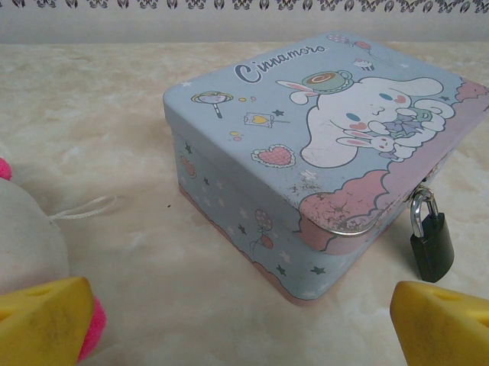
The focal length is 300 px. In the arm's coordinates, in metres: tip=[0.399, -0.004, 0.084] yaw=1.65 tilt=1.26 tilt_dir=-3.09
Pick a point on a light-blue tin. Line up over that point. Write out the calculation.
Light-blue tin: pixel (306, 152)
Where the gripper would land: (230, 362)
Offset right in the image ≈ 0.029 m
Offset up in the image ≈ 0.067 m
Image right, in the arm's axes = (cos(yaw), sin(yaw)) = (cos(1.65), sin(1.65)) = (-0.079, 0.997)
Image up, in the arm's axes = (-sin(yaw), cos(yaw)) = (-0.997, -0.079)
Move = offset right × image right + offset up × image up = 0.029 × (-0.079, 0.997) + 0.067 × (-0.997, -0.079) = (-0.069, 0.024) m
Goal = tip + move = (0.399, -0.004) + (-0.069, 0.024) = (0.330, 0.020) m
Distance to move = √((-0.069)² + 0.024²) = 0.073 m
Lined up to begin with (within 0.02 m)? 0.073 ≥ 0.02, so no
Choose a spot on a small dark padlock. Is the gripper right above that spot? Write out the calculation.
Small dark padlock: pixel (432, 245)
Where the gripper would land: (230, 362)
Offset right in the image ≈ 0.109 m
Offset up in the image ≈ 0.053 m
Image right, in the arm's axes = (cos(yaw), sin(yaw)) = (cos(1.65), sin(1.65)) = (-0.079, 0.997)
Image up, in the arm's axes = (-sin(yaw), cos(yaw)) = (-0.997, -0.079)
Move = offset right × image right + offset up × image up = 0.109 × (-0.079, 0.997) + 0.053 × (-0.997, -0.079) = (-0.061, 0.104) m
Goal = tip + move = (0.399, -0.004) + (-0.061, 0.104) = (0.338, 0.100) m
Distance to move = √((-0.061)² + 0.104²) = 0.121 m
Lined up (within 0.02 m)? 0.121 ≥ 0.02, so no
